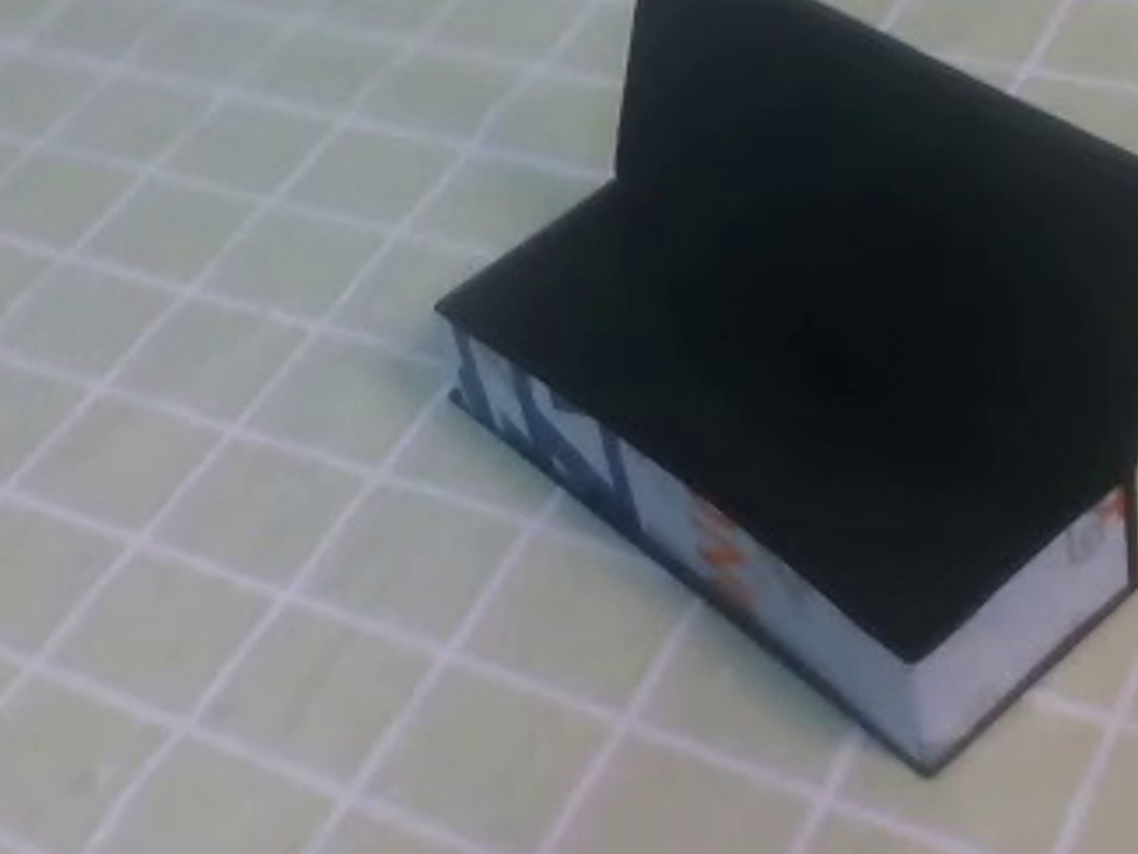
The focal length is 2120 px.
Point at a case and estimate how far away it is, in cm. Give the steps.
Pixel: (838, 351)
Edges: (705, 593), (988, 85)
Apparent size = √((988 - 705)² + (593 - 85)²) = 582 px
True size ≈ 12.9 cm
Depth = focal length · true size / apparent size = 2120 · 12.9 / 582 = 47.0 cm
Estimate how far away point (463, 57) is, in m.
0.665
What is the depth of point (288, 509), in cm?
52.9
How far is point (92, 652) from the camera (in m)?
0.506
